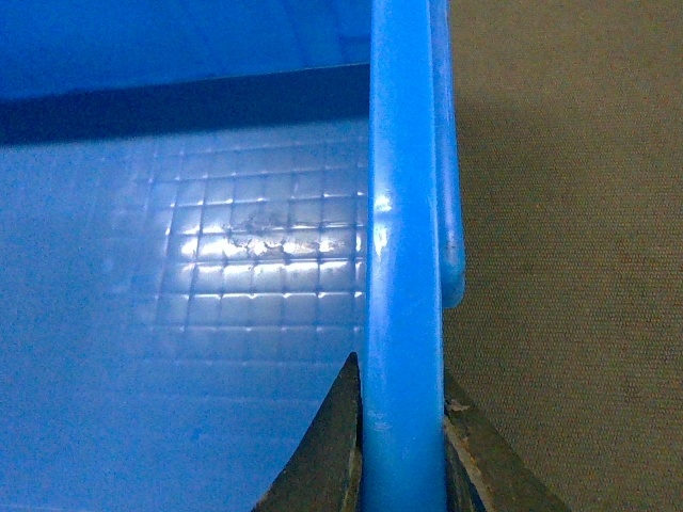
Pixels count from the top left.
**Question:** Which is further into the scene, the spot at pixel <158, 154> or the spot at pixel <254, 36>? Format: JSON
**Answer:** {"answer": "spot at pixel <158, 154>"}

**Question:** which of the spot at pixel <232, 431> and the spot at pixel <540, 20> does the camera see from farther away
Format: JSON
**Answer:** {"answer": "spot at pixel <540, 20>"}

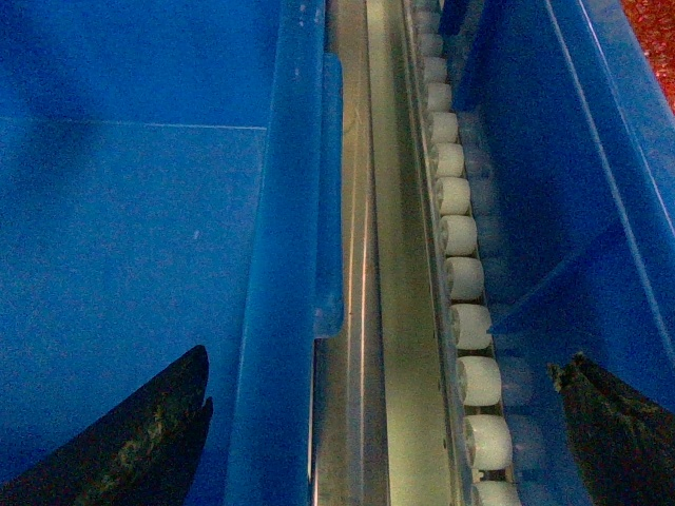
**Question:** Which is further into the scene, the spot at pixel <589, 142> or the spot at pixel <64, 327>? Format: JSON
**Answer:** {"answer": "spot at pixel <64, 327>"}

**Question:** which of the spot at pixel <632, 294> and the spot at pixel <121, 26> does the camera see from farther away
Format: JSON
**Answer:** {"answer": "spot at pixel <121, 26>"}

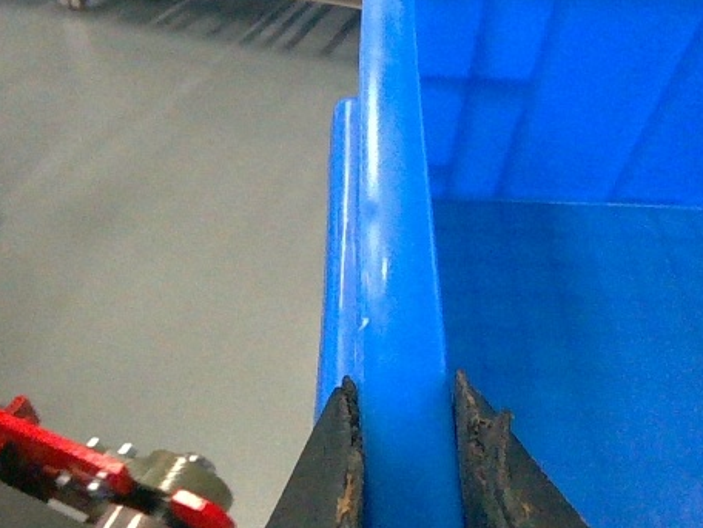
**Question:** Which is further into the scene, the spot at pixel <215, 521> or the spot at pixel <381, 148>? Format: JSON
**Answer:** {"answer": "spot at pixel <215, 521>"}

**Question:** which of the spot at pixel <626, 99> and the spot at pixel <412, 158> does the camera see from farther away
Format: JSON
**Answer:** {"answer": "spot at pixel <626, 99>"}

